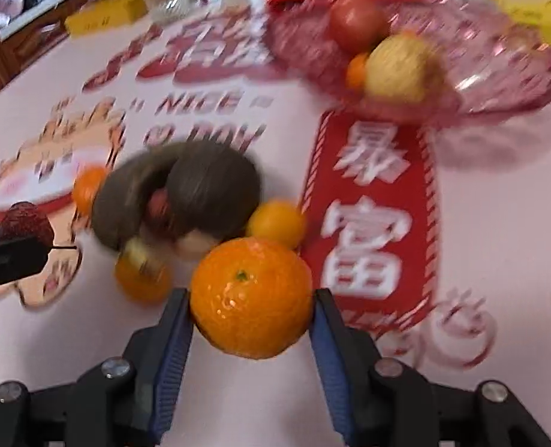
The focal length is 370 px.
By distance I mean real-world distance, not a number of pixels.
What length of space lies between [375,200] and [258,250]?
0.518 feet

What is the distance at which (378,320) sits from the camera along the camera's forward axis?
0.193 m

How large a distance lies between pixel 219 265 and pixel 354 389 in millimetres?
53

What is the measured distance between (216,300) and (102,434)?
5.2cm

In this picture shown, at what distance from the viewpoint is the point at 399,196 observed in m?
0.246

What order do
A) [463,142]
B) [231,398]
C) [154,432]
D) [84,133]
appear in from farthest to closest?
[84,133]
[463,142]
[231,398]
[154,432]

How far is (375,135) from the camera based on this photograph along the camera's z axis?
29.0 cm

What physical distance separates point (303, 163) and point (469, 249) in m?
0.138

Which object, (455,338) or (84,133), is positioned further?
(84,133)

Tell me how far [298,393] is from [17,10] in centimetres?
174.4

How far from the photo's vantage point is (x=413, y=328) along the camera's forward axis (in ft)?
0.610

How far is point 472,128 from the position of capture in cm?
28.2

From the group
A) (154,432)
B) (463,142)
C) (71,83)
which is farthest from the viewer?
(71,83)

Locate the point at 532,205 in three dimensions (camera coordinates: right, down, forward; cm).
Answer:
(19.1, -1.0, 22.3)

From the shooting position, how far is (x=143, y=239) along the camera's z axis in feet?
0.820

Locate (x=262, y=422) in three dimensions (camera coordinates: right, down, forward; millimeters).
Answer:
(-5, 100, 165)

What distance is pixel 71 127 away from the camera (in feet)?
1.230

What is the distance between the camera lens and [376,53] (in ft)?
0.871

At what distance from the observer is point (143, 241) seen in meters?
0.249

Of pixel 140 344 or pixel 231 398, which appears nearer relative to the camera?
pixel 140 344

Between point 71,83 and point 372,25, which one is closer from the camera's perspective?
point 372,25

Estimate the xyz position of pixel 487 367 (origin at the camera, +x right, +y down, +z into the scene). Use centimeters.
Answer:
(11.5, 7.8, 16.3)

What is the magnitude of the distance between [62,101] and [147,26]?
260 millimetres
